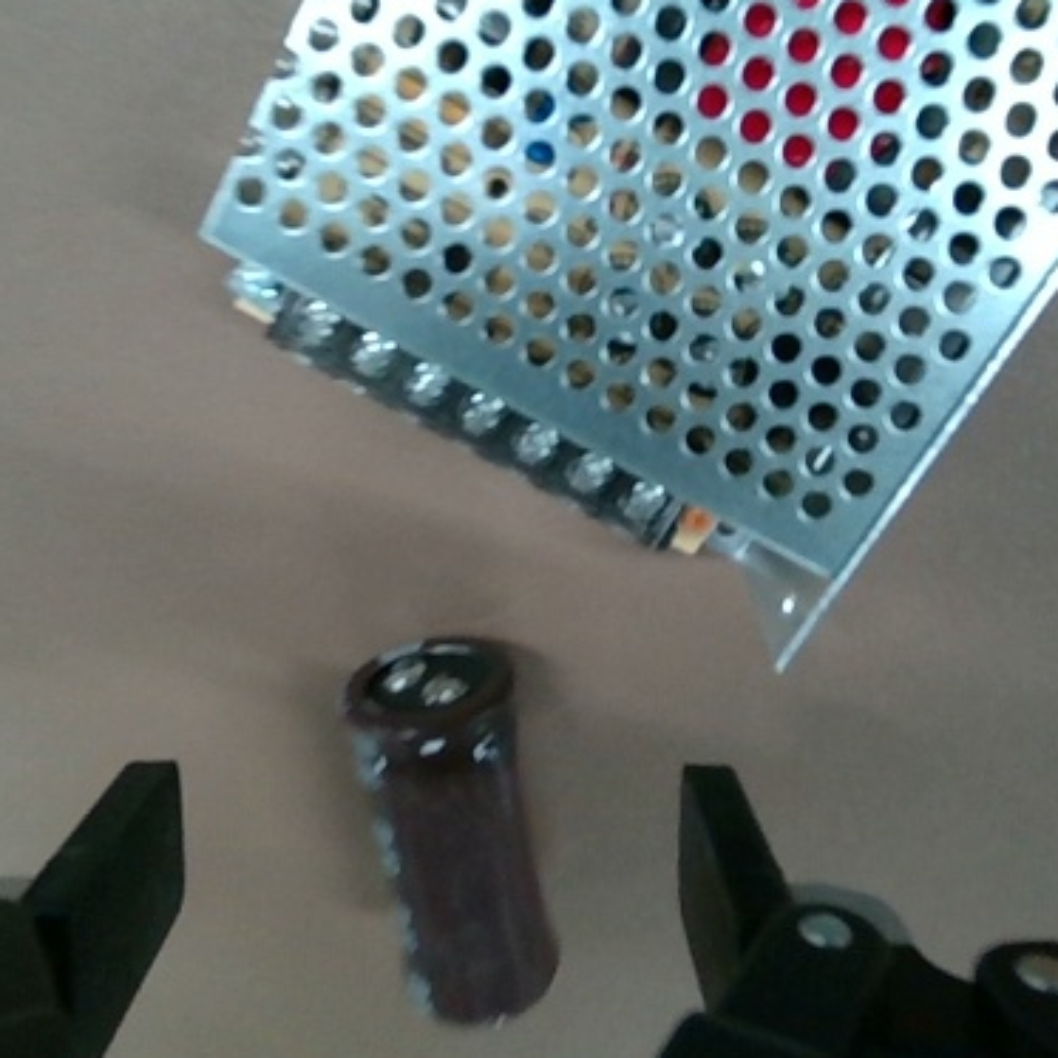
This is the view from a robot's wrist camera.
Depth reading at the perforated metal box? about 5.6 inches
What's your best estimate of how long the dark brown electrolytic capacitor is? about 2.7 inches
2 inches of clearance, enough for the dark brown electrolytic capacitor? yes
